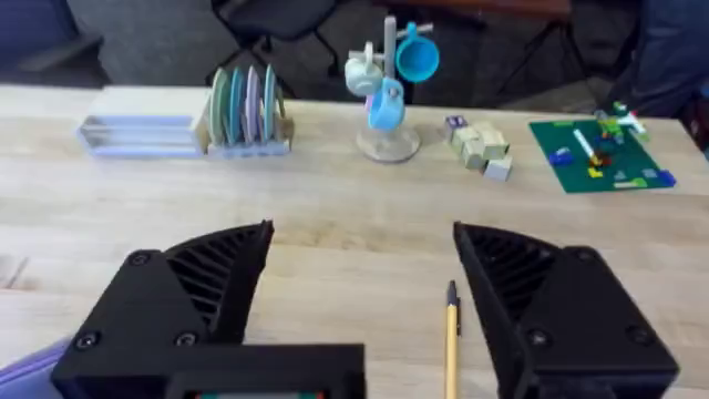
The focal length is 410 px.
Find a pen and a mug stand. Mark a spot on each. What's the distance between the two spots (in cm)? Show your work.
Pen: pixel (454, 300), depth ~ 46.7 cm
Mug stand: pixel (388, 145), depth ~ 64.7 cm
Difference across the image ~ 21.0 cm
Depth difference = 64.7 - 46.7 = 18.0 cm
Distance = sqrt(difference across the image**2 + depth difference**2) = sqrt(21.0**2 + 18.0**2) = 27.7 cm
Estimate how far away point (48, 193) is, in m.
0.592
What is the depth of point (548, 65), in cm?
247.7
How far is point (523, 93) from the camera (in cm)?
229.0
